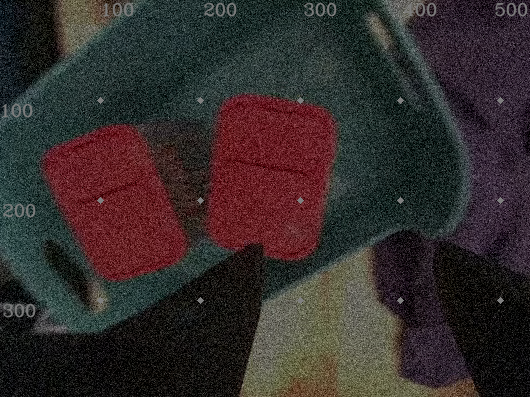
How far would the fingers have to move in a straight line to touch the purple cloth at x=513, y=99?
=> approximately 10.9 centimetres
